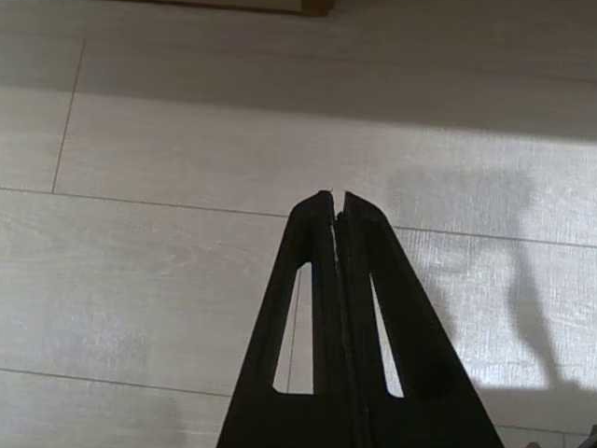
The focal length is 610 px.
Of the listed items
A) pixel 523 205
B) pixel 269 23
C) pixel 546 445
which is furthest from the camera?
pixel 269 23

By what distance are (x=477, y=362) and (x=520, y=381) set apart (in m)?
0.048

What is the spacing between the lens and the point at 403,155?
682 mm

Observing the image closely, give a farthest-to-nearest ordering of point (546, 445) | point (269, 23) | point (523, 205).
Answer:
point (269, 23)
point (523, 205)
point (546, 445)

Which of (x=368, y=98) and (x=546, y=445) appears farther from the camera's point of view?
(x=368, y=98)

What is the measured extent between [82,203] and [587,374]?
0.570 meters

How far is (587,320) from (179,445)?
1.451 feet

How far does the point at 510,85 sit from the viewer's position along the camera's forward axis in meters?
0.701

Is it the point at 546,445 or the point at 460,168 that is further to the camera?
the point at 460,168

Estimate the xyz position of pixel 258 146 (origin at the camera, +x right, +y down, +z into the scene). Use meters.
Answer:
(-0.045, -0.088, 0.687)

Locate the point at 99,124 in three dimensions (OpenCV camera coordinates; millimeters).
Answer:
(-230, -115, 694)

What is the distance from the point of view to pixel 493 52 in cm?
71.1

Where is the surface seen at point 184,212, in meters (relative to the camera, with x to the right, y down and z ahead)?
(-0.127, -0.013, 0.668)

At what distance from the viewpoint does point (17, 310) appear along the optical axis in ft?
2.107

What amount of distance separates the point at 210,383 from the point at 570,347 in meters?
0.376

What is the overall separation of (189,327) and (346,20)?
1.312ft

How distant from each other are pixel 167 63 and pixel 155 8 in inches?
2.96

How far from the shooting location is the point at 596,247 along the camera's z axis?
0.655 metres

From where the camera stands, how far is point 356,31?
0.719 meters

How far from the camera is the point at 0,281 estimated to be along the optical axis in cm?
65.0

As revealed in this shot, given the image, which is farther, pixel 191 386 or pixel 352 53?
pixel 352 53

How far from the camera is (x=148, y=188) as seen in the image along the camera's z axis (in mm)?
675

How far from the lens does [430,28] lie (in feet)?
2.360
